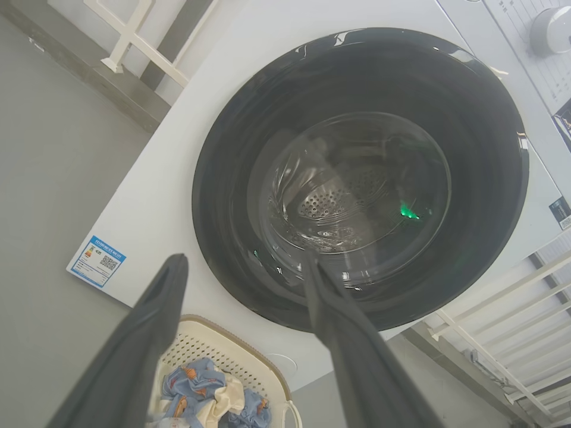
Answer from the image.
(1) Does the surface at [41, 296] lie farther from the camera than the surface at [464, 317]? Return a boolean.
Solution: false
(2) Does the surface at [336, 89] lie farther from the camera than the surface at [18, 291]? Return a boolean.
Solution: false
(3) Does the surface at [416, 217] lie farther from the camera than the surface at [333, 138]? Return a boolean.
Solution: true
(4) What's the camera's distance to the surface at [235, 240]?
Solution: 44.9 cm
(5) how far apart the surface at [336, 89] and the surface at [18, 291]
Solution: 57.6 cm
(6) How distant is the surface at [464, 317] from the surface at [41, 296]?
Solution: 164.5 cm
